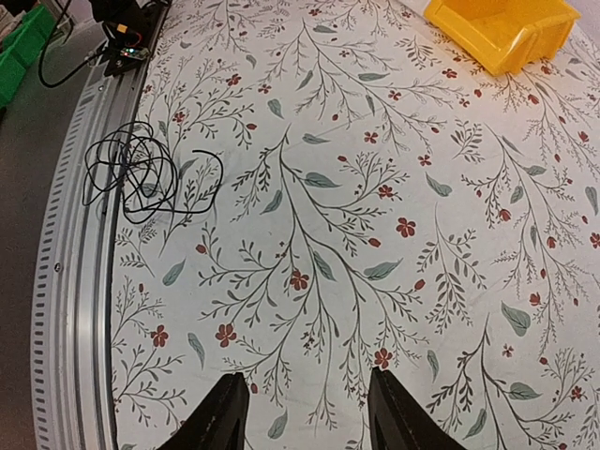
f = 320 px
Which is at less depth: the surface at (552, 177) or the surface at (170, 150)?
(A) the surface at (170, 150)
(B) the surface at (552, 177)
B

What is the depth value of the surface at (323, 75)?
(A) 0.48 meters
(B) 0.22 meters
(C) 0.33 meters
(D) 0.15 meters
C

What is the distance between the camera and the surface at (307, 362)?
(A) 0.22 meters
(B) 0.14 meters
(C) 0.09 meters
A

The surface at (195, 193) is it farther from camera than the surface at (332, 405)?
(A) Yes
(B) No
A

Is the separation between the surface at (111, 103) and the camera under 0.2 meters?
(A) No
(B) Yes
A

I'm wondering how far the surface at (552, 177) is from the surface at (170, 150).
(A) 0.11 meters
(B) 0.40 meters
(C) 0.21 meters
B

